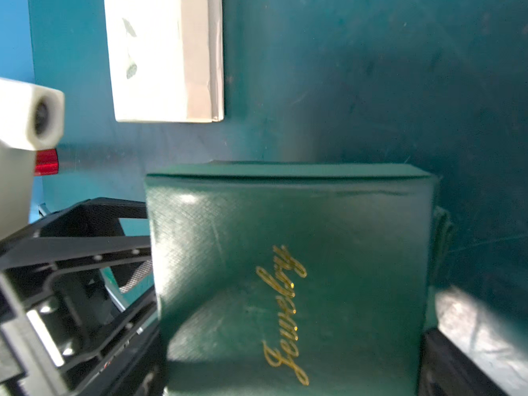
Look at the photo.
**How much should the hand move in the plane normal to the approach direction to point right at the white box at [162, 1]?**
74 mm left, then 108 mm up

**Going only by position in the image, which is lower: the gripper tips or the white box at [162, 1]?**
the gripper tips

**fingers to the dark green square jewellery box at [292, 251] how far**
40 mm

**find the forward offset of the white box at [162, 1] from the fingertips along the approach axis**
118 mm

